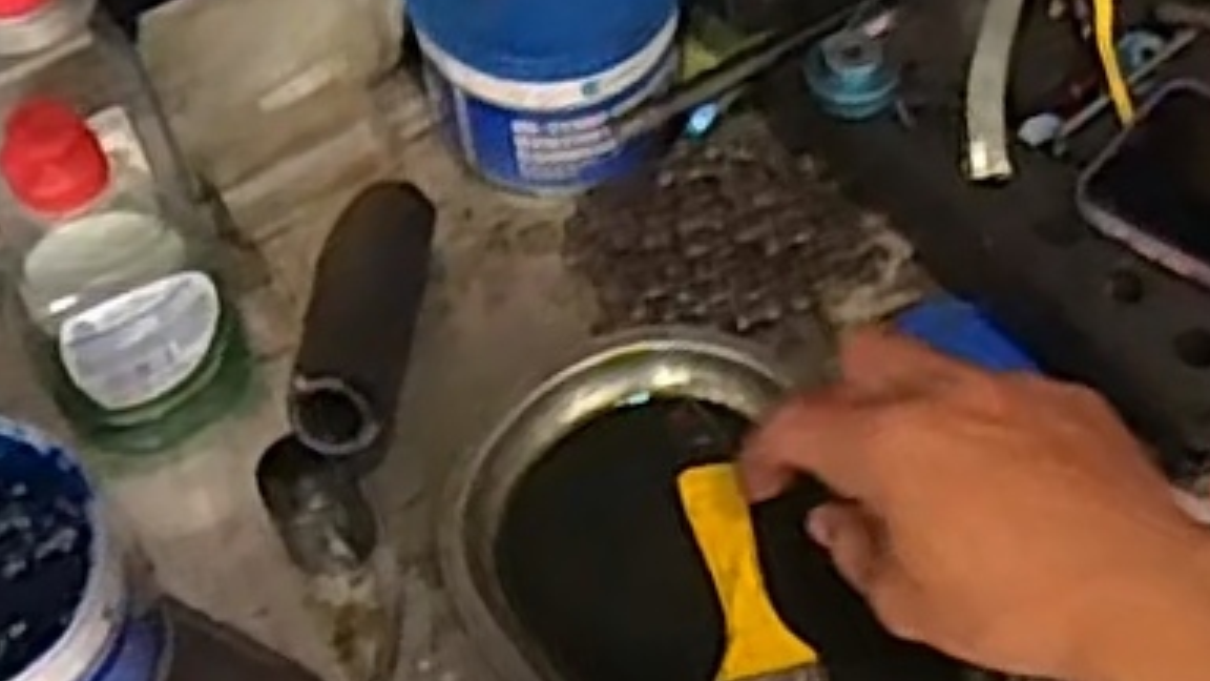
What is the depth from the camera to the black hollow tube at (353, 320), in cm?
64.7
